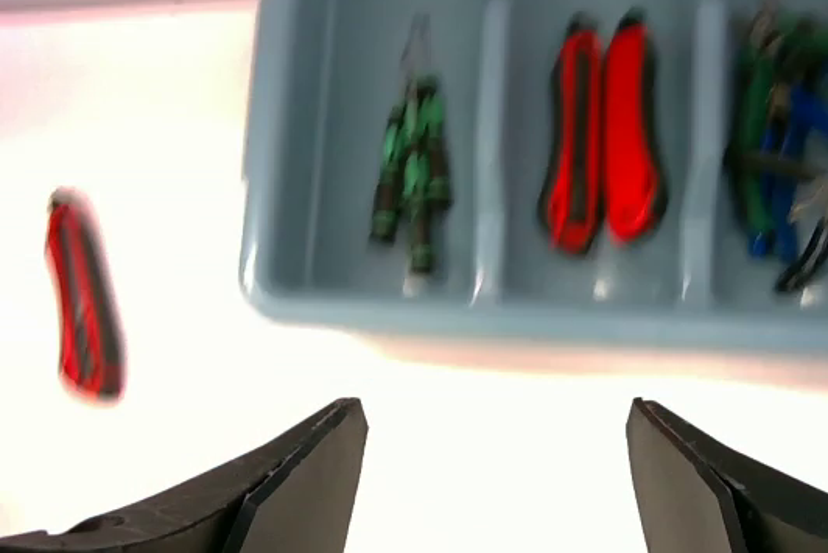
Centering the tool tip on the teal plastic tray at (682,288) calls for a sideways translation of 0.106 m right.
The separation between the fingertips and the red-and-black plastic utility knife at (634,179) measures 0.261 m.
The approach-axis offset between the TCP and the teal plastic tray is 0.163 m.
